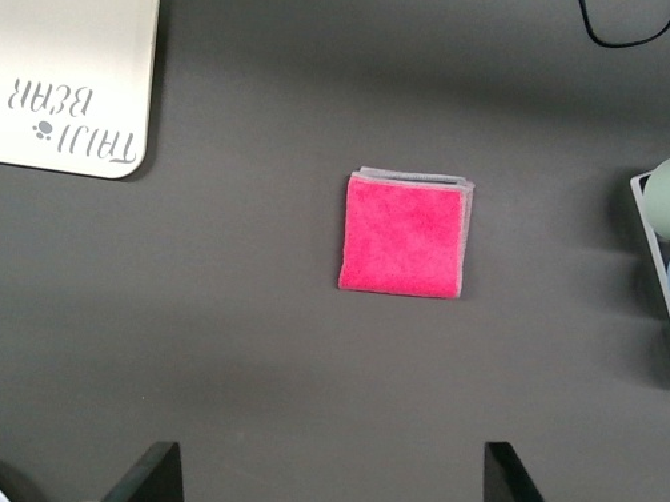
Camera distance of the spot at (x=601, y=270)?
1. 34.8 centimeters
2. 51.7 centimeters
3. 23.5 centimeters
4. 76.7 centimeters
2

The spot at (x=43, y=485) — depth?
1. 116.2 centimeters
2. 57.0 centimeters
2

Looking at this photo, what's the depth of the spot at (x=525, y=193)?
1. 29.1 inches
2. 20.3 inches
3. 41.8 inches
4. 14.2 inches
2

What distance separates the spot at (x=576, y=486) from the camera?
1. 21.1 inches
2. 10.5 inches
1

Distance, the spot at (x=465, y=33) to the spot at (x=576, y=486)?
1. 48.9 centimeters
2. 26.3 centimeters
1

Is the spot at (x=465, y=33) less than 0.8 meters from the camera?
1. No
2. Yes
2

